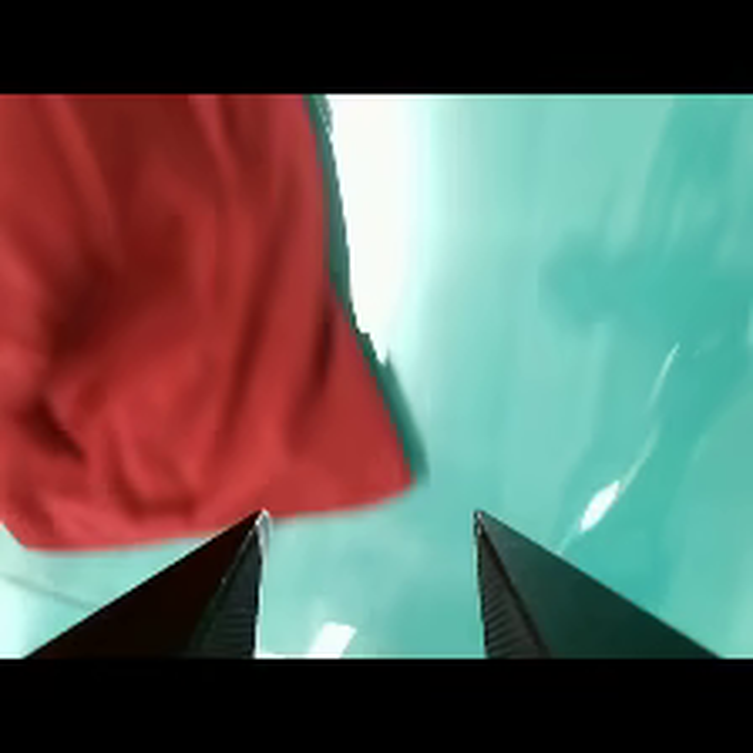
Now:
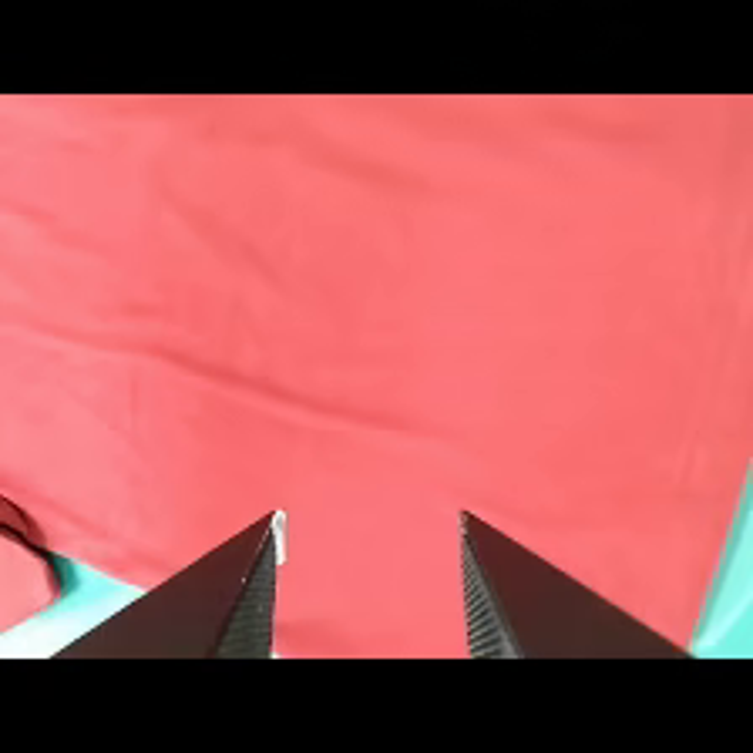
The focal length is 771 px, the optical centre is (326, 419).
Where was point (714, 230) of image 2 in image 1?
out of view
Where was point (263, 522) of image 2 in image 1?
on the gripper
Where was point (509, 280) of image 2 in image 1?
out of view
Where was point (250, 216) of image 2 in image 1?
out of view
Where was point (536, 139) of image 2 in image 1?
out of view
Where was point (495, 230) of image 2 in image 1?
out of view
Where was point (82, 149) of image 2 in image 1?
out of view
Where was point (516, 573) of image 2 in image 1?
on the gripper
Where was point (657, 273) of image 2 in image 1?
out of view
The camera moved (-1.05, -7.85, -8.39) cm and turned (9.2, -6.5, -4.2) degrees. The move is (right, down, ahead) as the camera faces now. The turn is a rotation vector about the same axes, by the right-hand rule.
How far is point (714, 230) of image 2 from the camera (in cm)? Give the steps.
In image 1: out of view, so can't triangulate
Depth by eye ~ 30.4 cm
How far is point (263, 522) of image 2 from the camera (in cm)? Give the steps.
In image 1: it moves with the camera, so can't triangulate
Depth by eye ~ 16.1 cm
